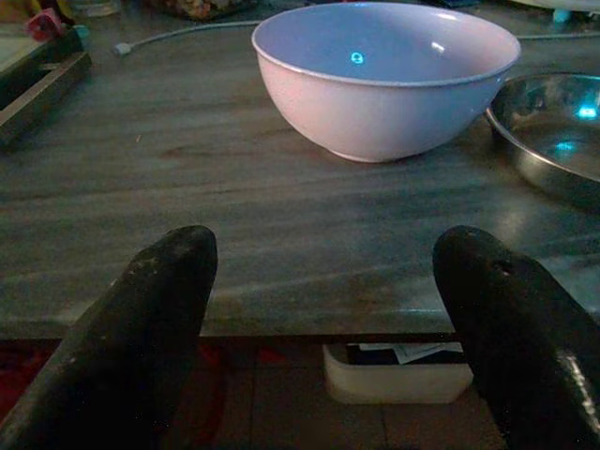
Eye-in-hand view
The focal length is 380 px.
<question>Tell me by how much the spot at (416, 26) is farther from the camera than the spot at (322, 281).</question>
<answer>9.4 centimetres.</answer>
<question>Give me the range from the camera to the spot at (131, 119).</question>
<answer>26.2 centimetres.</answer>
<question>Tell me how far it is between the spot at (416, 26) and the spot at (131, 119).</question>
<answer>20.3 centimetres.</answer>
